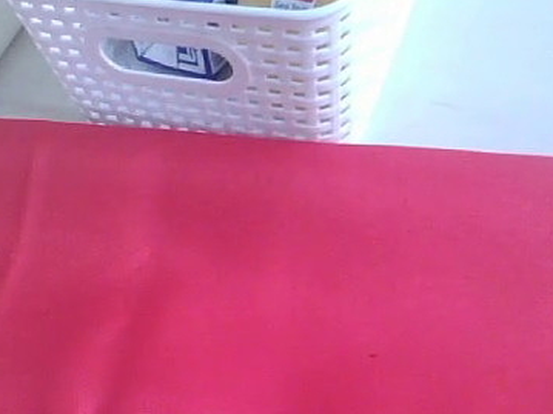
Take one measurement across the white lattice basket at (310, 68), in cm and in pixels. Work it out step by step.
Physical size ≈ 14.8 cm
Edge pixels: (37, 45), (396, 45)
Size in pixels = 396 − 37 = 359 px
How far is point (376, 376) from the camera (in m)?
0.259
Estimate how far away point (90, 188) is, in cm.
32.4
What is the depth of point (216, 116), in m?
0.303
